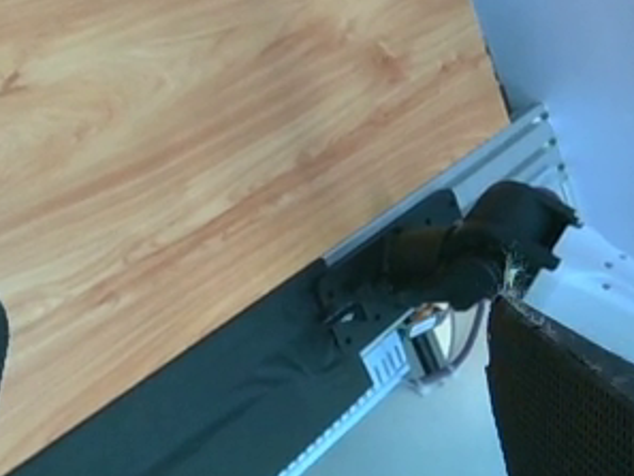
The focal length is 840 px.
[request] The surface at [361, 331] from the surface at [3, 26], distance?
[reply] 356 mm
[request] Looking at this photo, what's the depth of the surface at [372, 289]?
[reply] 684 mm
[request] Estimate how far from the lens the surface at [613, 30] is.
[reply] 835 mm
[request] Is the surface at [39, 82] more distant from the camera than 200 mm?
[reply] yes
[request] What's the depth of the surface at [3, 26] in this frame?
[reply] 481 mm
